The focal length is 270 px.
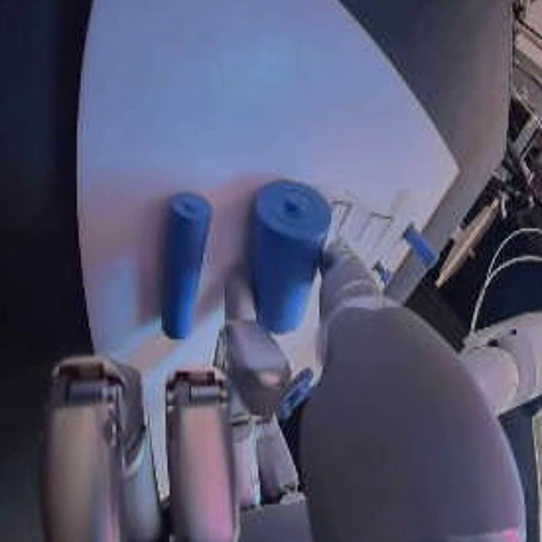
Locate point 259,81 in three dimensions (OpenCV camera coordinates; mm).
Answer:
(-5, -54, 89)

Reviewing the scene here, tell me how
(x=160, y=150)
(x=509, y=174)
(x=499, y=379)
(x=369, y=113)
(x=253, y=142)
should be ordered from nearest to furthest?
(x=160, y=150) → (x=253, y=142) → (x=369, y=113) → (x=499, y=379) → (x=509, y=174)

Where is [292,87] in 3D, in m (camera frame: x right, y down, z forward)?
(0.007, -0.058, 0.098)

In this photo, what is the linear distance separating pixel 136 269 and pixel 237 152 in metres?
0.051

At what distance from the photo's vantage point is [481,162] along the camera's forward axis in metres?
0.378

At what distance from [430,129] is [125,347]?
24.1 cm

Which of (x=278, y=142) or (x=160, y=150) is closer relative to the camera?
(x=160, y=150)

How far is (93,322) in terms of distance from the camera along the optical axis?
93mm

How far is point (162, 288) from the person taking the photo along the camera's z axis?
112 mm

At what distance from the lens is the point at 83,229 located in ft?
0.245

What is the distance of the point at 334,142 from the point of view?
131 millimetres

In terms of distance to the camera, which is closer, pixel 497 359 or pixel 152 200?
pixel 152 200

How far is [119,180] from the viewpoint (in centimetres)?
7.6

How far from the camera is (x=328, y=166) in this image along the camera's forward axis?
0.455 feet

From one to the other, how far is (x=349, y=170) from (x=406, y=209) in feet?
0.426

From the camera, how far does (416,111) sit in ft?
0.524

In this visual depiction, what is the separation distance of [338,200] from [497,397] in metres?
0.342

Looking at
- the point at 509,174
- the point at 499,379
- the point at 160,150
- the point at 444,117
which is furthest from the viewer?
the point at 509,174

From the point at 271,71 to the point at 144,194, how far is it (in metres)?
0.054

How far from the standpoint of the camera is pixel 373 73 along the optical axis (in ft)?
0.386

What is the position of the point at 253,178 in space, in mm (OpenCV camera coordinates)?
(-8, -32, 113)

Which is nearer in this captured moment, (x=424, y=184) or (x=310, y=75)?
(x=310, y=75)
